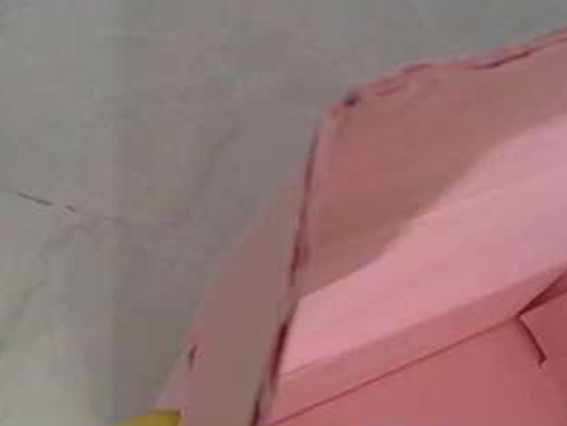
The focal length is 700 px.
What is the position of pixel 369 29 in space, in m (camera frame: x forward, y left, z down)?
(0.256, -0.030, -0.066)

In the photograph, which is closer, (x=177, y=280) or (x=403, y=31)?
(x=177, y=280)

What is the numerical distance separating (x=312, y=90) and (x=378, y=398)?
0.334 ft

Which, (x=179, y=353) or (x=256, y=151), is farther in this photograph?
(x=256, y=151)

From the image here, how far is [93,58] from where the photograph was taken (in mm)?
212

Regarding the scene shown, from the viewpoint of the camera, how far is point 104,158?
208mm

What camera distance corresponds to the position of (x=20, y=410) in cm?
18.6

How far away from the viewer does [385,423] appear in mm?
225

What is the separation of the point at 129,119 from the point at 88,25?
0.033m

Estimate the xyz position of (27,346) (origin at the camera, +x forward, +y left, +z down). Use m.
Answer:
(0.190, 0.071, 0.037)

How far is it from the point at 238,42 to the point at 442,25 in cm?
8.2

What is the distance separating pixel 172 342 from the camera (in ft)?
0.679

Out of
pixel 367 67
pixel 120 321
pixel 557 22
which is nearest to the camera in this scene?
pixel 120 321

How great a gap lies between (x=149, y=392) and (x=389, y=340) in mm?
70

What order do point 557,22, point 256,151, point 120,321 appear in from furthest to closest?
point 557,22 → point 256,151 → point 120,321

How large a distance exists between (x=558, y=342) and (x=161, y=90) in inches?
6.10

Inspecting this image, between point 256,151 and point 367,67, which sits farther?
point 367,67

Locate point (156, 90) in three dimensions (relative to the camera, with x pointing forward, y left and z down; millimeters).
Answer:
(219, 40, -39)

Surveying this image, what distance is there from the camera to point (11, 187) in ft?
0.640

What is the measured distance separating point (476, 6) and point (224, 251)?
0.142 meters

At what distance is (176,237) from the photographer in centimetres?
21.3

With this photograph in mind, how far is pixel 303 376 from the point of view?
200mm

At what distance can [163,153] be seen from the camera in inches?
8.51
